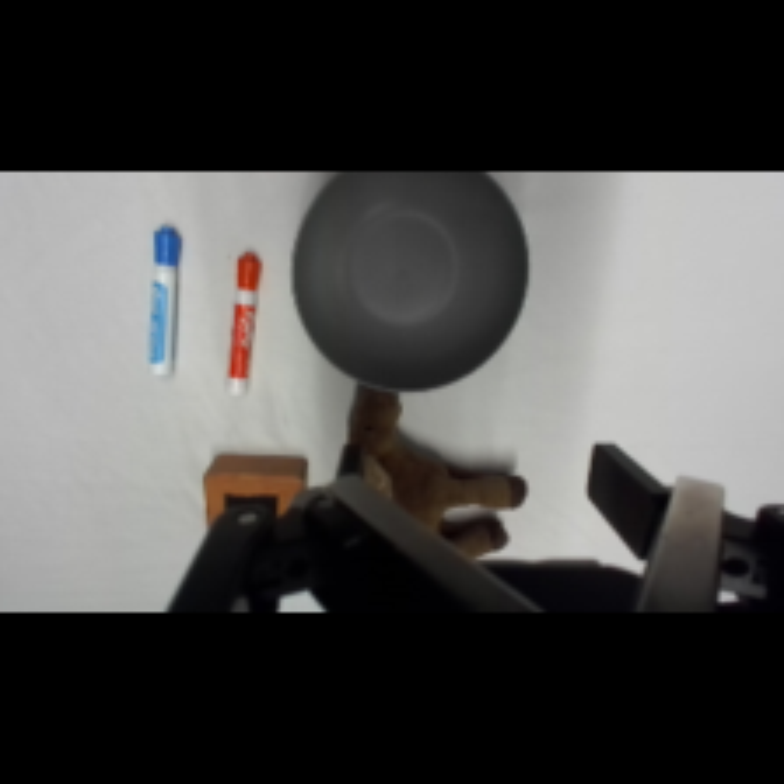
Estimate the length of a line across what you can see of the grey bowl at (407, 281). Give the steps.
Physical span: about 17.7 cm
Edges: (295, 281), (526, 281)
Span in pixels = 526 - 295 = 231 px
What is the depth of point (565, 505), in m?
0.469
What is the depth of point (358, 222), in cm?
34.6
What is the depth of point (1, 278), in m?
0.349
